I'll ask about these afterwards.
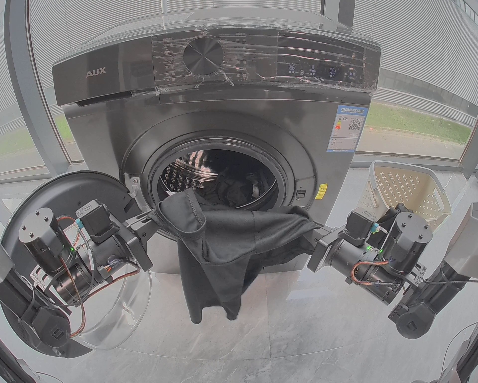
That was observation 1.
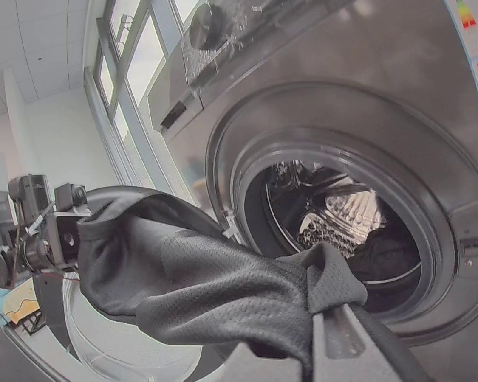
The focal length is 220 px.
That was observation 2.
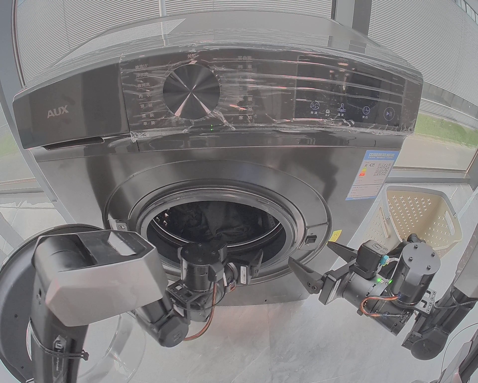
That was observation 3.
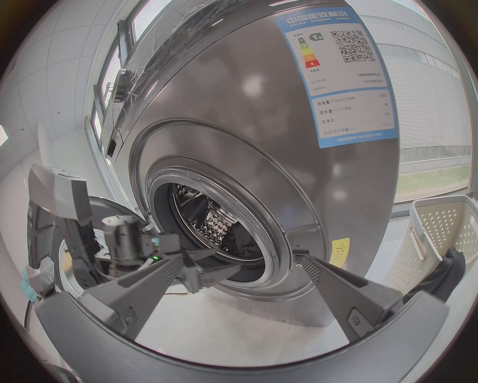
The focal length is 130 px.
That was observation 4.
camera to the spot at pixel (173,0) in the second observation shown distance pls 1.25 meters.
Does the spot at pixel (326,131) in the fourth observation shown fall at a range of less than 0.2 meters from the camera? Yes.
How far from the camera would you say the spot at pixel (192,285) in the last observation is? 0.16 meters.
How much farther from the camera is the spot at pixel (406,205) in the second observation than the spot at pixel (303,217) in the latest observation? 0.05 meters.
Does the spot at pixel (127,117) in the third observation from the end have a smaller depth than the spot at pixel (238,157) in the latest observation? No.
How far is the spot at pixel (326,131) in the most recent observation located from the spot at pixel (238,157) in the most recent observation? 0.08 meters.
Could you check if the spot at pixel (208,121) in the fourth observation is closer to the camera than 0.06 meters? No.
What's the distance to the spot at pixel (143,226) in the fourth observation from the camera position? 0.31 meters.
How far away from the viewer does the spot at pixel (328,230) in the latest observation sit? 0.11 meters.
